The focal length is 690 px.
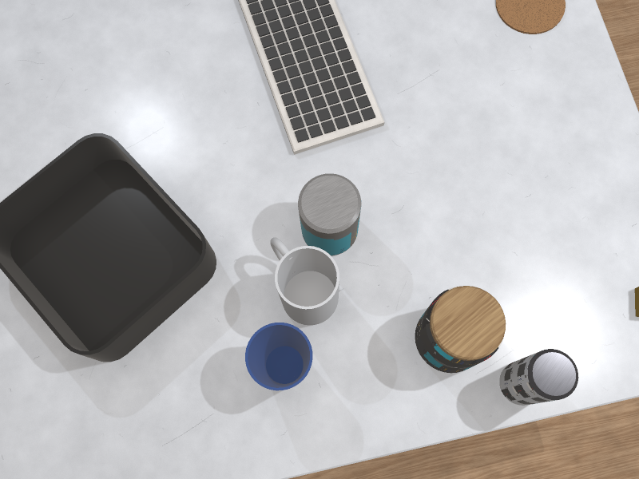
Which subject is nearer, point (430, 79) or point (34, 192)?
point (34, 192)

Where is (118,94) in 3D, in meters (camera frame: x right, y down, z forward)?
(-0.281, -0.203, 0.966)

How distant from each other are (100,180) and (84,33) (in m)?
0.232

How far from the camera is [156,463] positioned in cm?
82.9

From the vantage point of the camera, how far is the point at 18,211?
0.877 metres

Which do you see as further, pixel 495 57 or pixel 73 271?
pixel 495 57

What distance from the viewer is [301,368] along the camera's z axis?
85.3 centimetres

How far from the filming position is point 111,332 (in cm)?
87.0

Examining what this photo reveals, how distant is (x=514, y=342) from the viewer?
862 millimetres

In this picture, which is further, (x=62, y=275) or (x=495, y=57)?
(x=495, y=57)

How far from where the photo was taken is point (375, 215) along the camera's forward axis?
91.1 centimetres

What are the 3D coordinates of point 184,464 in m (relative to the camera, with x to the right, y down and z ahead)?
(-0.163, 0.270, 0.828)

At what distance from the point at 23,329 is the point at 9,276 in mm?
93

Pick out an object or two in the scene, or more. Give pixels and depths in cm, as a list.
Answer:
- cup (279, 356): 85.8 cm
- can (539, 378): 71.8 cm
- mug (306, 283): 88.3 cm

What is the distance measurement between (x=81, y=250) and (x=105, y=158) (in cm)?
12.8

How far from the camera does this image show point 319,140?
36.47 inches

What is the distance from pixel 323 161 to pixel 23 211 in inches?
15.55

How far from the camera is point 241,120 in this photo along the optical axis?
95.2 cm
